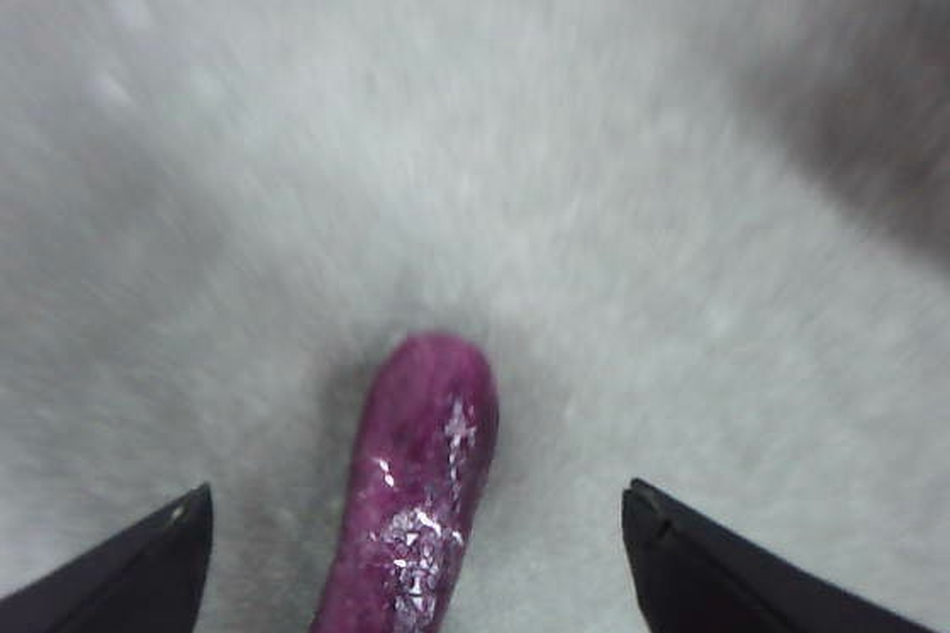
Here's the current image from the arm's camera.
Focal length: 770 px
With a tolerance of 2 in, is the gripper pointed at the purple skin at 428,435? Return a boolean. True
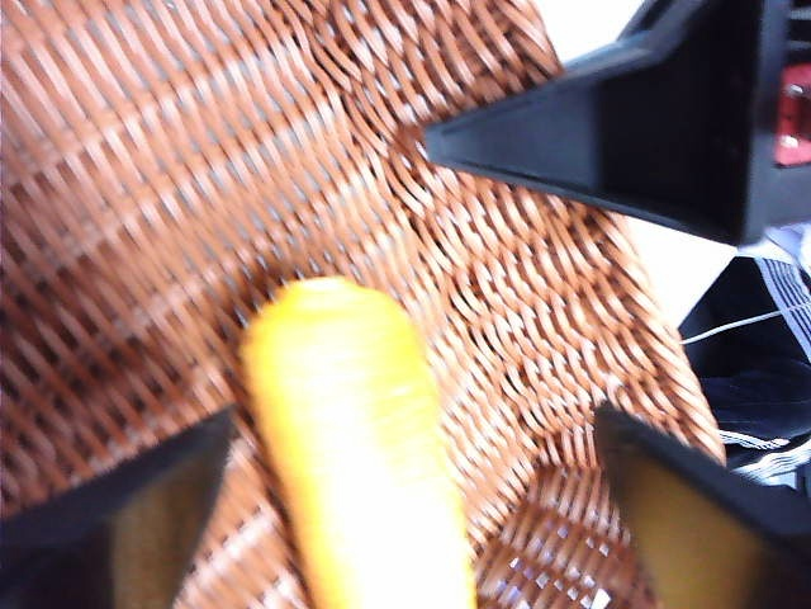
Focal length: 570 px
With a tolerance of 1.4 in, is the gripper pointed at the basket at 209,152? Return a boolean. False
